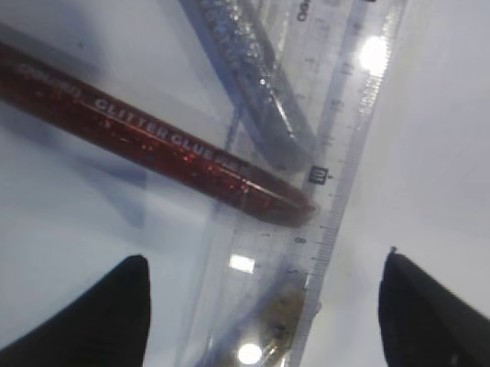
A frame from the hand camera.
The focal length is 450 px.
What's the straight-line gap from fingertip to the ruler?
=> 7.5 cm.
